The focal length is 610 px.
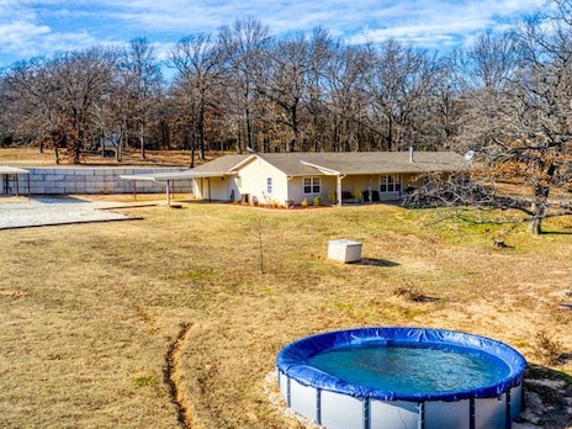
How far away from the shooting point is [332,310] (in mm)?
17172

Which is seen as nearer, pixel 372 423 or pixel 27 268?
pixel 372 423

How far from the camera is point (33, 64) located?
66105mm

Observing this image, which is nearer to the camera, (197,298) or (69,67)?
(197,298)

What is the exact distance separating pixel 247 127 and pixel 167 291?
137ft

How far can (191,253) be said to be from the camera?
79.4 feet

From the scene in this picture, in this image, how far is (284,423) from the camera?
34.4 ft

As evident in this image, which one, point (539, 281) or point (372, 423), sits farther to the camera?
point (539, 281)

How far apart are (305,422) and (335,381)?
2.97 feet

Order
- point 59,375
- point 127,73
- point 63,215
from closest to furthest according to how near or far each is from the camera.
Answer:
point 59,375
point 63,215
point 127,73

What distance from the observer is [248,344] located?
14440mm

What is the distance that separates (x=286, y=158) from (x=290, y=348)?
1042 inches

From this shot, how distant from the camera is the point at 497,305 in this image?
17515mm

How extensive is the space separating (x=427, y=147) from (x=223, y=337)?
1804 inches

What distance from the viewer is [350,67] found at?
57681mm

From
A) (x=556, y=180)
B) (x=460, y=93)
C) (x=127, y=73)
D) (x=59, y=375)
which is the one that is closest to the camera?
(x=59, y=375)

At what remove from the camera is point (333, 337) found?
45.6 ft

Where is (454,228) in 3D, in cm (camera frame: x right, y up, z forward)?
(811, -68, 2902)

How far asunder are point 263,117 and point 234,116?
311 cm

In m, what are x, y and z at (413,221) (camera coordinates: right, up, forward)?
(6.56, -0.35, 31.10)

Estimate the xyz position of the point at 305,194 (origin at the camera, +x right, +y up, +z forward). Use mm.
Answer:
(1153, 1210, 36494)

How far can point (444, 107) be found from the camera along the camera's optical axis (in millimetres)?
53468

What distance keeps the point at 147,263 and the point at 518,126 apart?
13.6 m
